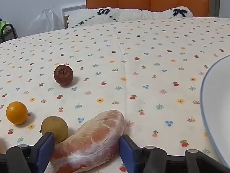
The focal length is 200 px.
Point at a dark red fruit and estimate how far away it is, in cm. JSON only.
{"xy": [64, 74], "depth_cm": 24.7}
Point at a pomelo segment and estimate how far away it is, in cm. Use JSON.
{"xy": [88, 145], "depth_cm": 12.9}
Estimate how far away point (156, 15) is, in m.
0.590
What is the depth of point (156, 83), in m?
0.222
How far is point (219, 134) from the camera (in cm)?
12.1
